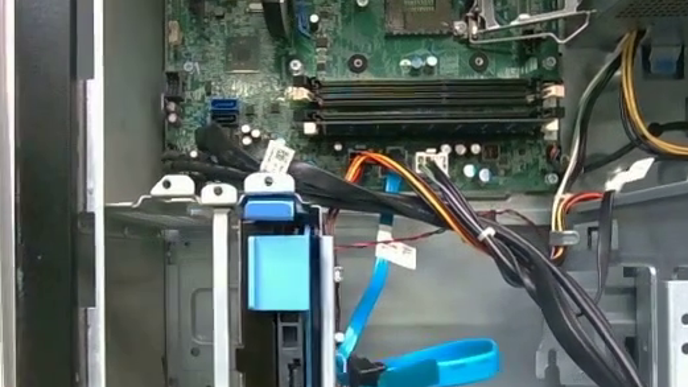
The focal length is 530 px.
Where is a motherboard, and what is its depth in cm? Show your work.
Pixel: (325, 41)
Edges: (165, 63), (559, 63)
Apparent size = 559 − 165 = 394 px
Real size ≈ 24.3 cm
Depth = focal length × real size / apparent size = 530 × 24.3 / 394 = 32.7 cm
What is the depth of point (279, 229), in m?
0.191
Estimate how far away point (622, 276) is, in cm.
32.4
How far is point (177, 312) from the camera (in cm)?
33.8
